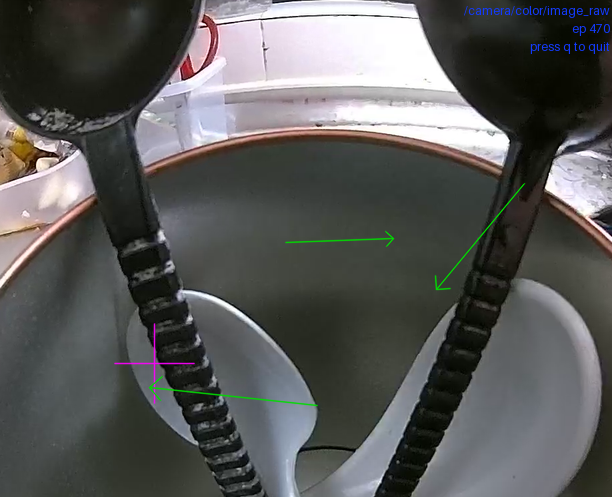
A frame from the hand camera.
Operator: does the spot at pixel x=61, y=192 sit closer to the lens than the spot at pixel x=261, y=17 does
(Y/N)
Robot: Y
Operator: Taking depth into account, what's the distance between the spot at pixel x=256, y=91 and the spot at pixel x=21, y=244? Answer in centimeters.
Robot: 25.9 cm
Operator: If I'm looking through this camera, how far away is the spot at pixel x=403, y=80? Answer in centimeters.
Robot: 37.8 cm
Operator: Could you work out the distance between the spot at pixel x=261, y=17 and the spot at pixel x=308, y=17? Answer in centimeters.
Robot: 4.3 cm
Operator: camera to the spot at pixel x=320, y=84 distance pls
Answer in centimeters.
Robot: 37.9 cm
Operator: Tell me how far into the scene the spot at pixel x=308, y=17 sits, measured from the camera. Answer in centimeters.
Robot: 34.4 cm
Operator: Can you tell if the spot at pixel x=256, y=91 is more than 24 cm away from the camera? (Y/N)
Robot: Y
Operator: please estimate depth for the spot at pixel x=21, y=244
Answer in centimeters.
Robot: 30.5 cm
